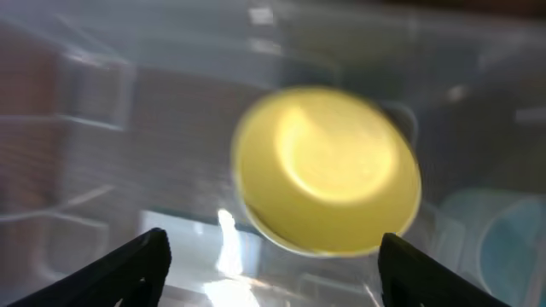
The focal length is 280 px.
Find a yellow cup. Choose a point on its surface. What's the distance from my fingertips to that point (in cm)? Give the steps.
Where the fingertips would meet: pixel (269, 254), depth ≈ 9.5 cm
Yellow cup: pixel (325, 165), depth ≈ 18.9 cm
Forward = object depth − fingertip depth = 18.9 − 9.5 = 9.4 cm
Right of the fingertips ≈ 3.8 cm
Down from the fingertips ≈ -2.6 cm
Straight-line distance = √(forward² + right² + down²) = √(9.4² + 3.8² + (-2.6)²) = 10.5 cm
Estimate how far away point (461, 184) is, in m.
0.242
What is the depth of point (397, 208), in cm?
18.3
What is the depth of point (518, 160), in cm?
23.5
